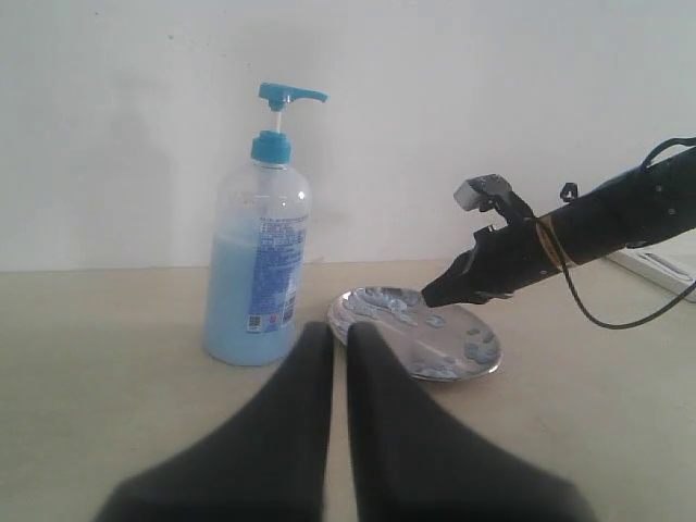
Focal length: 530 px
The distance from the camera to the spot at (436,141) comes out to 31.5 inches.
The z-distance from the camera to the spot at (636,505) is 17.4 inches.
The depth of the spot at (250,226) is 19.1 inches.
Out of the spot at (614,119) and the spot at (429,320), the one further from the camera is the spot at (614,119).
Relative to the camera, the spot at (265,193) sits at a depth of 19.1 inches.
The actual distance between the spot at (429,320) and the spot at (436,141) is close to 11.2 inches.
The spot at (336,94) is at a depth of 27.8 inches.
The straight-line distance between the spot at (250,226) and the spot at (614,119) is 28.7 inches.
